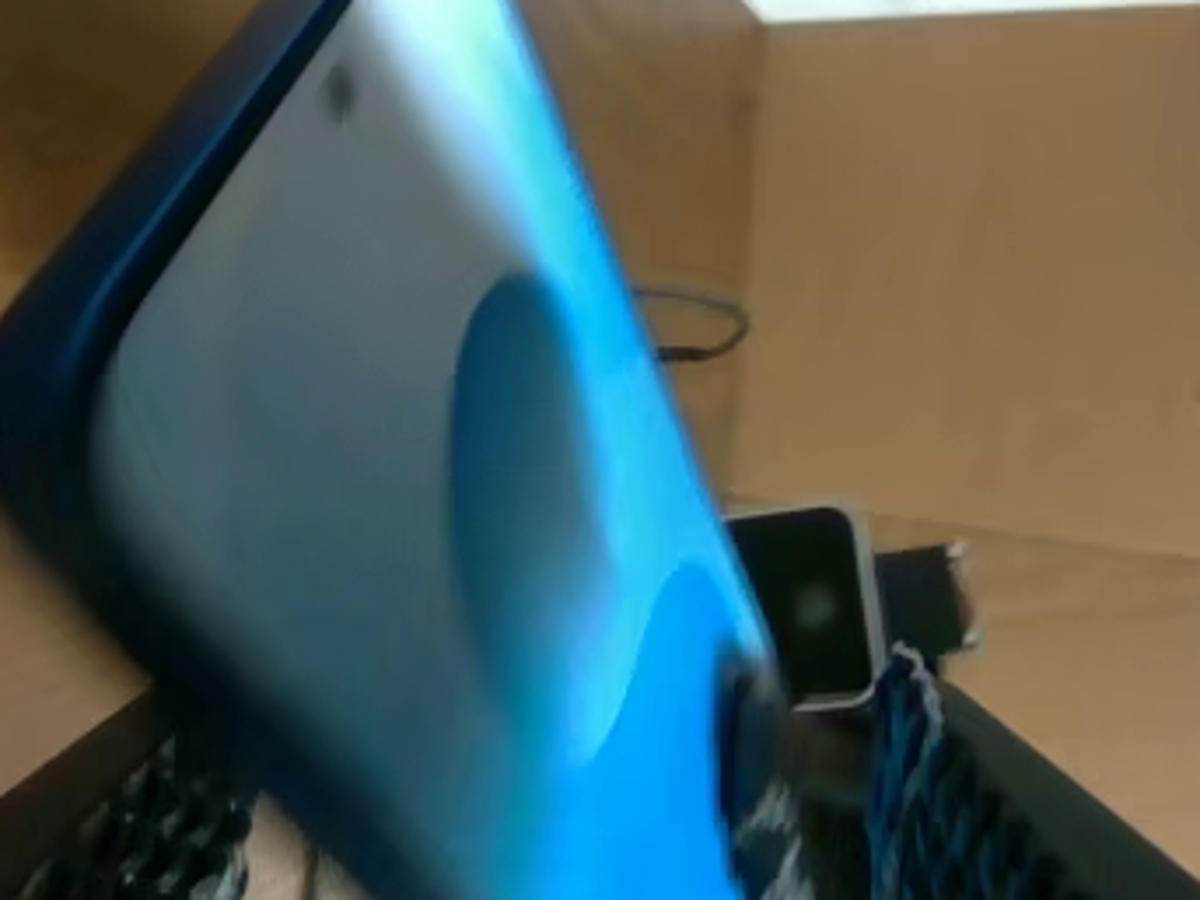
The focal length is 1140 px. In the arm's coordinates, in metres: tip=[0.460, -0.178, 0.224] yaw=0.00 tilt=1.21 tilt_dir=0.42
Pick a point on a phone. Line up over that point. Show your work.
Phone: pixel (344, 471)
Where the gripper would land: (542, 732)
Offset right in the image ≈ -0.022 m
Offset up in the image ≈ 0.026 m
Image right, in the arm's axes = (cos(yaw), sin(yaw)) = (cos(0.00), sin(0.00)) = (1.000, 0.000)
Image up, in the arm's axes = (-sin(yaw), cos(yaw)) = (0.000, 1.000)
Move = offset right × image right + offset up × image up = -0.022 × (1.000, 0.000) + 0.026 × (0.000, 1.000) = (-0.022, 0.026) m
Goal = tip + move = (0.460, -0.178) + (-0.022, 0.026) = (0.438, -0.152) m
Length of the move = √((-0.022)² + 0.026²) = 0.034 m
Lined up before moving (within 0.02 m)? 0.034 ≥ 0.02, so no
